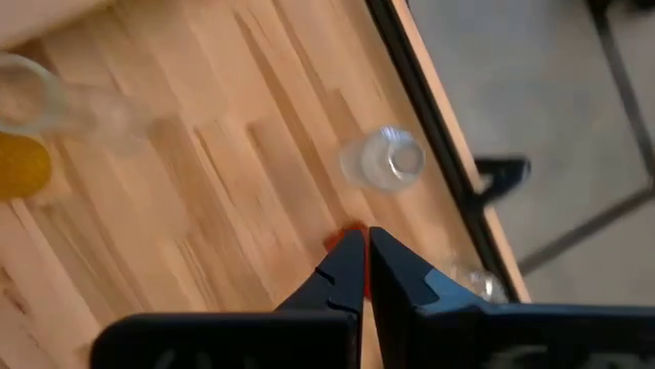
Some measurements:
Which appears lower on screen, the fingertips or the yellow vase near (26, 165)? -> the fingertips
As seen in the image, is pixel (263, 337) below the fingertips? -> yes
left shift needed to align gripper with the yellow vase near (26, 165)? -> yes
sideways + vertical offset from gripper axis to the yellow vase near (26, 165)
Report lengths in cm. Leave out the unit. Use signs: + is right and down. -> -29.8, 3.5
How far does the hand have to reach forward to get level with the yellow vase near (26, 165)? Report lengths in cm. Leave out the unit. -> 19.9
